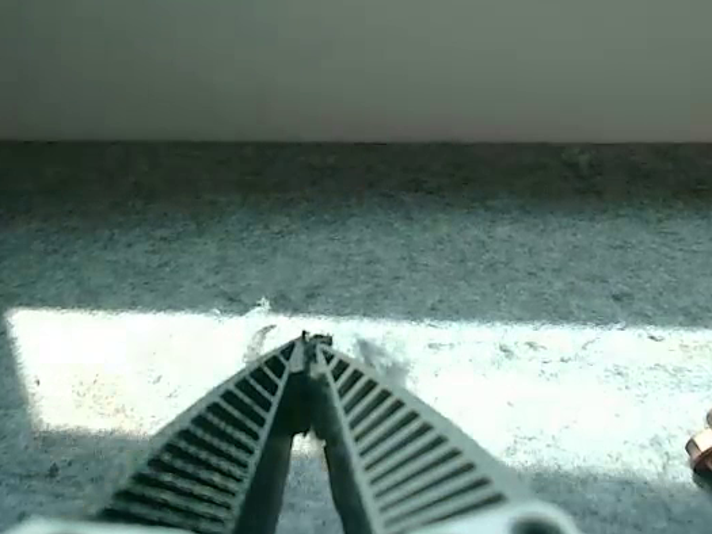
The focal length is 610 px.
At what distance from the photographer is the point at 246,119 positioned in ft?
1.517

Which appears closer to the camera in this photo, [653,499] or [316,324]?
[653,499]

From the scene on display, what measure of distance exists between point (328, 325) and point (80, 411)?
118 mm

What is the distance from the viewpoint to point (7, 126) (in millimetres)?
479

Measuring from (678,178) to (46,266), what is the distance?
400 millimetres

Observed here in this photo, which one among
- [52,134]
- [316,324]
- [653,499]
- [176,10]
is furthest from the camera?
[52,134]

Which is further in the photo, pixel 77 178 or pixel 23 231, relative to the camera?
pixel 77 178

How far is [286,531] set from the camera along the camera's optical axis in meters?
0.222

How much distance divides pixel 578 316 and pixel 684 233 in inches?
4.16

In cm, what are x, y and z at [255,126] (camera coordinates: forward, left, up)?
(46.5, 7.7, 10.8)

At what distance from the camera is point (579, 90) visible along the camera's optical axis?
0.431 m

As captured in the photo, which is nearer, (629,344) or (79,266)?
(629,344)

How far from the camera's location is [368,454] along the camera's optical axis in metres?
0.096

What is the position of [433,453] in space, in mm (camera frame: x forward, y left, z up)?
(93, -12, -28)

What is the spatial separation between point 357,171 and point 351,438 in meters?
0.342

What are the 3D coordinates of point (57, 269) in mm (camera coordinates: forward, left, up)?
(348, 171, -1)

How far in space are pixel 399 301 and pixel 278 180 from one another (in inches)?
5.84

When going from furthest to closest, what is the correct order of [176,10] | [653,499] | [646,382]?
[176,10] > [646,382] > [653,499]

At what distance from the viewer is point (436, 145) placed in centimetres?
45.6

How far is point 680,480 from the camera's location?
236mm

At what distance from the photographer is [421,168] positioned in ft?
1.410

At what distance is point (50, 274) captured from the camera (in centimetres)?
34.4

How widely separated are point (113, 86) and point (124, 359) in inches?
9.90
